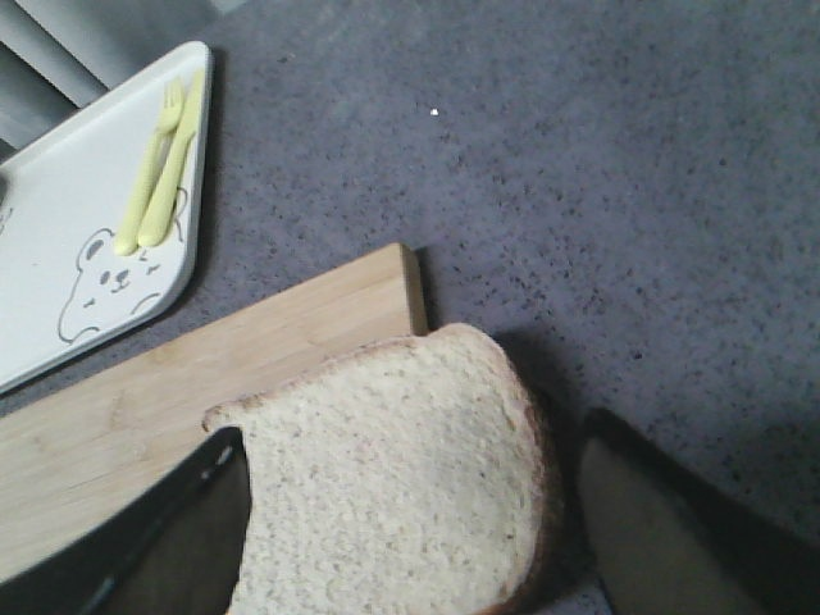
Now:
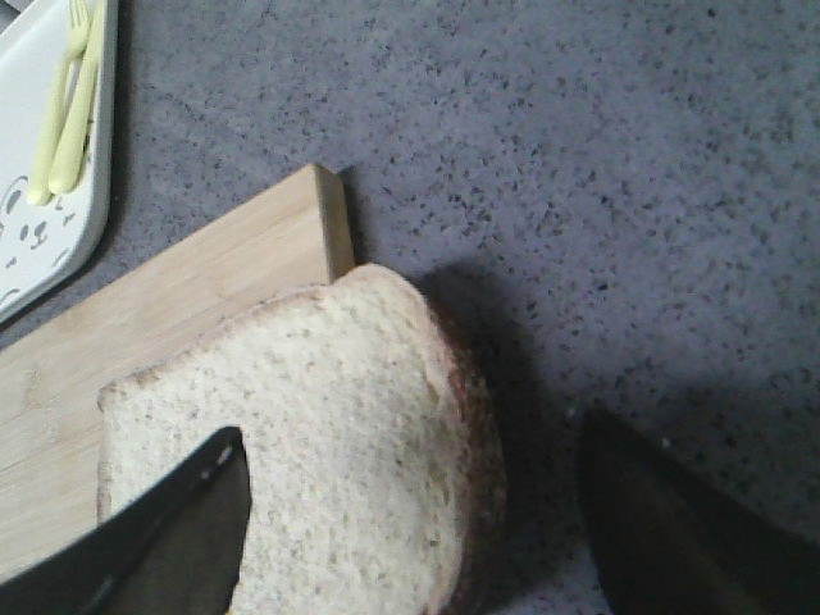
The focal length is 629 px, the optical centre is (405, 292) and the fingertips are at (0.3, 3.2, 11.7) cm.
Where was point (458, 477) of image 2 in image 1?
[532, 486]
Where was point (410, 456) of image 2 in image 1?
[492, 470]
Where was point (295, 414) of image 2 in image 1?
[391, 436]
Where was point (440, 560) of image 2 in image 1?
[516, 549]
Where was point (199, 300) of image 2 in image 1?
[290, 344]
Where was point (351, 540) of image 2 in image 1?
[441, 534]
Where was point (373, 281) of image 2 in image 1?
[461, 335]
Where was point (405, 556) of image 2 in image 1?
[487, 547]
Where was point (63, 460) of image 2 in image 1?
[147, 475]
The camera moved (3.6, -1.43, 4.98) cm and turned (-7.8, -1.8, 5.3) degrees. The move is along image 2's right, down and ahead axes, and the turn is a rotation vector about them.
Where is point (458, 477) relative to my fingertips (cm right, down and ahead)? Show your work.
Match in image 1: (532, 486)
Lens distortion: small
Without the rotation = (532, 486) rotated by (7.8, 1.8, -5.3) degrees = (562, 384)
Disparity in x = 562 − 458 = 104 px
Pixels from centre = 562 − 405 = 157 px
Depth = (focal length × move right − pixels from centre × move ahead) ÷ disparity = (629 × 3.6 − 157 × 4.98) ÷ 104 = (2264.4 − 781.86) ÷ 104 = 1482.54 ÷ 104 = 14.3 cm
Right of the camera = (x − centre x) × depth ÷ focal length = (458 − 405) × 14.3 ÷ 629 = 1.2 cm
Down from the camera = (y − centre y) × depth ÷ focal length = (477 − 292) × 14.3 ÷ 629 = 4.2 cm
From the fingertips = (right, down, depth) − fingertips = (1.2, 4.2, 14.3) − (0.3, 3.2, 11.7) = (0.9, 1.0, 2.6) cm
If I closed now, would that point be between the fingertips? no
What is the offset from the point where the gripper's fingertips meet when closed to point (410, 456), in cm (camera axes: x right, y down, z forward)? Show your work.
Match in image 1: (492, 470)
Lens distortion: small
Without the rotation = (492, 470) rotated by (7.8, 1.8, -5.3) degrees = (521, 372)
Disparity in x = 521 − 410 = 111 px
Pixels from centre = 521 − 405 = 116 px
Depth = (focal length × move right − pixels from centre × move ahead) ÷ disparity = (629 × 3.6 − 116 × 4.98) ÷ 111 = (2264.4 − 577.68) ÷ 111 = 1686.72 ÷ 111 = 15.2 cm
Right of the camera = (x − centre x) × depth ÷ focal length = (410 − 405) × 15.2 ÷ 629 = 0.1 cm
Down from the camera = (y − centre y) × depth ÷ focal length = (456 − 292) × 15.2 ÷ 629 = 4.0 cm
From the fingertips = (right, down, depth) − fingertips = (0.1, 4.0, 15.2) − (0.3, 3.2, 11.7) = (-0.2, 0.8, 3.5) cm
If I closed now, would that point be between the fingertips? no
